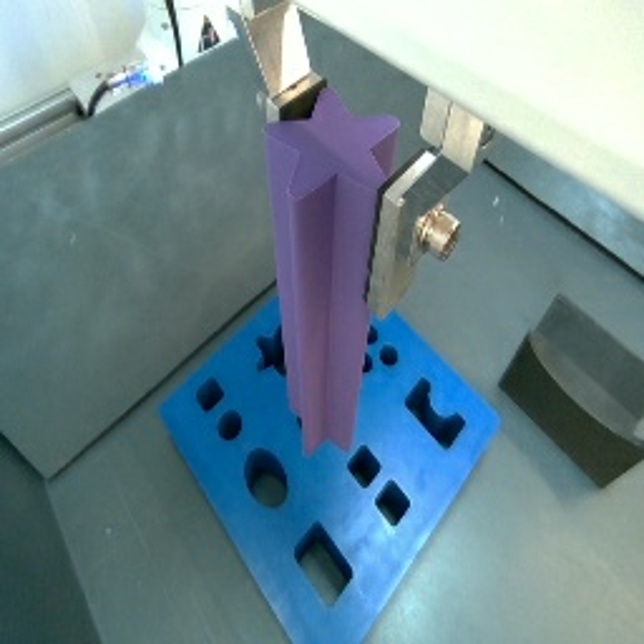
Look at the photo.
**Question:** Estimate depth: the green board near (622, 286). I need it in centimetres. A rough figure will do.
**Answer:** not in this picture

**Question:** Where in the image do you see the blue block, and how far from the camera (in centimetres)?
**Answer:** (283, 521), 32 cm

